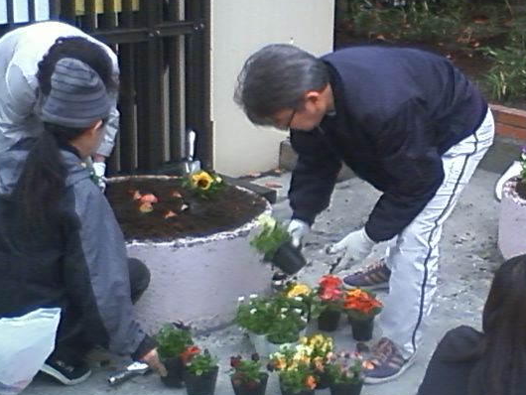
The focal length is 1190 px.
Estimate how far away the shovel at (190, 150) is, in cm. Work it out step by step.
Edge pixels: (192, 129), (192, 174)
Physical span ≈ 22.1 cm
Span in pixels = 174 - 129 = 45 px
Distance from the camera = focal length · physical span / span in pixels = 1190 · 22.1 / 45 = 584.4 cm
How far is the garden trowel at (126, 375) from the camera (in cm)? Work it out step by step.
Edge pixels: (107, 381), (148, 365)
Physical span ≈ 16.1 cm
Span in pixels = √((148 - 107)² + (381 - 365)²) = 44 px
Distance from the camera = focal length · physical span / span in pixels = 1190 · 16.1 / 44 = 435.4 cm
